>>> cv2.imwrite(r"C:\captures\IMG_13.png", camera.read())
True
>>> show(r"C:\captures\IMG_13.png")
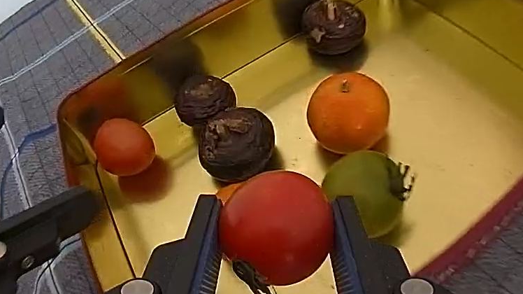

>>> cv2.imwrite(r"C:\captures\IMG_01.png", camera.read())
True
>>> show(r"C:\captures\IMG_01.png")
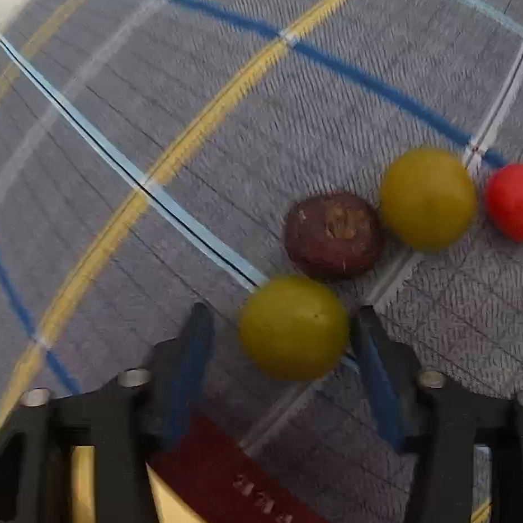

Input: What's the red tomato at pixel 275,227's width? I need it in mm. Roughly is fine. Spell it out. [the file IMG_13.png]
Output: Twenty-nine millimetres
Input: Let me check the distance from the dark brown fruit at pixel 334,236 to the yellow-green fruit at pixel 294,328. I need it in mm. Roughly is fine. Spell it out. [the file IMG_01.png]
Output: Thirty-three millimetres
